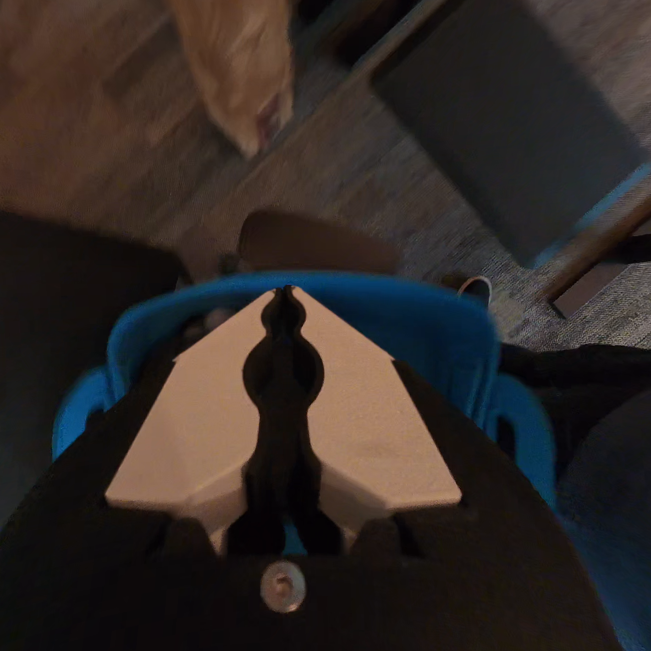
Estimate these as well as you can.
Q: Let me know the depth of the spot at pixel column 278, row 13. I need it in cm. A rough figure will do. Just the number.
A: 71
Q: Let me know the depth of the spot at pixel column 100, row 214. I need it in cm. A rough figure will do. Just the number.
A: 112
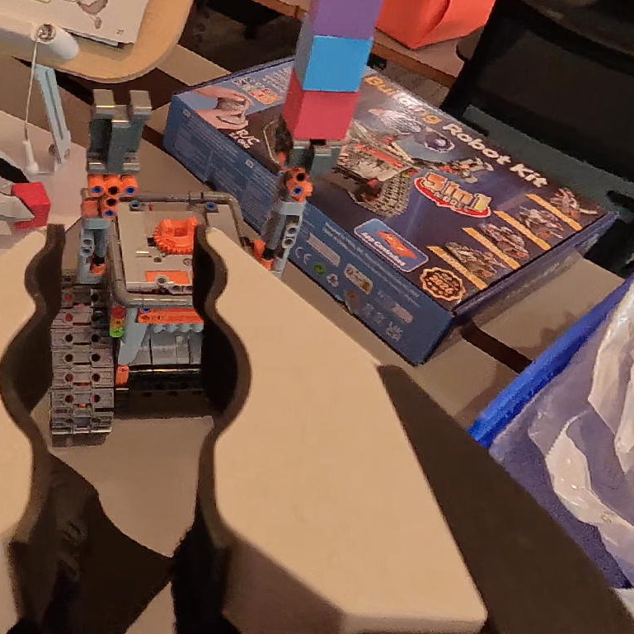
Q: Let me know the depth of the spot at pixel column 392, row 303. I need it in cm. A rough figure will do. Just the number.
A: 53
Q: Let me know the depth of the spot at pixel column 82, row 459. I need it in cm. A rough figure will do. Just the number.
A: 40
